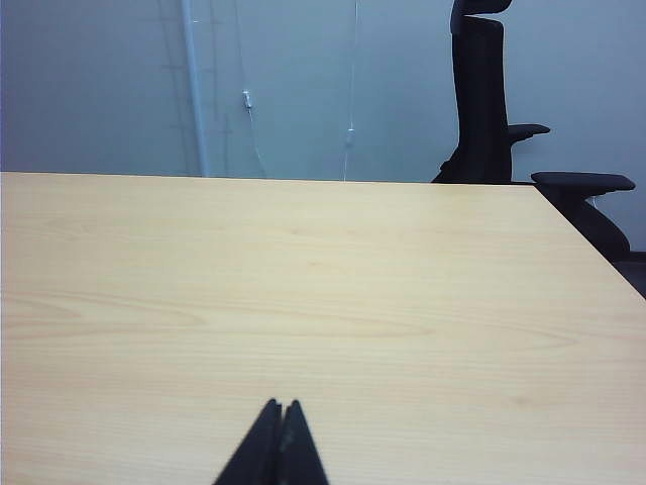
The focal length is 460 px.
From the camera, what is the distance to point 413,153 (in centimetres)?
195.9

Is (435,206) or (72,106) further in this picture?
(72,106)

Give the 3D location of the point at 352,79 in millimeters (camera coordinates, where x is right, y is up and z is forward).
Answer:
(95, 643, 1830)

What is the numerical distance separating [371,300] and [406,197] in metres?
0.285

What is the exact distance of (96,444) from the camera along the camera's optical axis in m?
0.289

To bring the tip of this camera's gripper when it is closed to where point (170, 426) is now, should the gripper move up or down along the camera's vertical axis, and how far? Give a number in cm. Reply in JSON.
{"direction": "down", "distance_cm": 8.5}

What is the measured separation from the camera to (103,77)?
1776mm

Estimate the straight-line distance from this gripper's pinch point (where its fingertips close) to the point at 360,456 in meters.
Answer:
0.213

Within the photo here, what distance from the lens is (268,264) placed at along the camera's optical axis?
0.498 m

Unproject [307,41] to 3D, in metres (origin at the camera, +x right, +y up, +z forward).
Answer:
(-0.082, 0.759, 1.758)

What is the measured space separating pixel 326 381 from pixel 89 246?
0.344 m

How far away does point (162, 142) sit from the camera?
1.904 metres

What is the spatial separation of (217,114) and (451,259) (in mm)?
1567

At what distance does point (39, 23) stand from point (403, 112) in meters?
1.408

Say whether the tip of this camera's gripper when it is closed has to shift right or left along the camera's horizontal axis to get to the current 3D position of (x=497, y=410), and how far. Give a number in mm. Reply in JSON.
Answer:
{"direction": "right", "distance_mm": 125}

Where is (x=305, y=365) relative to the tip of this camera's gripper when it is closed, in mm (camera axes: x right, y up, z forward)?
(-9, -59, 260)

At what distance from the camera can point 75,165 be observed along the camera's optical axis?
193.8 cm

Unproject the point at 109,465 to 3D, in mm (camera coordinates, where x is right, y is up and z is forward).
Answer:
(-131, -134, 276)

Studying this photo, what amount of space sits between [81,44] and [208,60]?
1.535 feet

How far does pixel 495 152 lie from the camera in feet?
4.503

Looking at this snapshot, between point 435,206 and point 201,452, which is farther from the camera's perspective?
point 435,206

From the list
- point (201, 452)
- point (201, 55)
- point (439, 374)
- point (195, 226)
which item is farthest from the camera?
point (201, 55)

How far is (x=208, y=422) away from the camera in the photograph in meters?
0.306

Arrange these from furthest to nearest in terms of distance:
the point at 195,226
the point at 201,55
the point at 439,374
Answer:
the point at 201,55 → the point at 195,226 → the point at 439,374

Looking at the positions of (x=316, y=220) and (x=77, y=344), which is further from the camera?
(x=316, y=220)

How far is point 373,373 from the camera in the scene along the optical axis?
13.78 inches

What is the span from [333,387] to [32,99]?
198.4cm
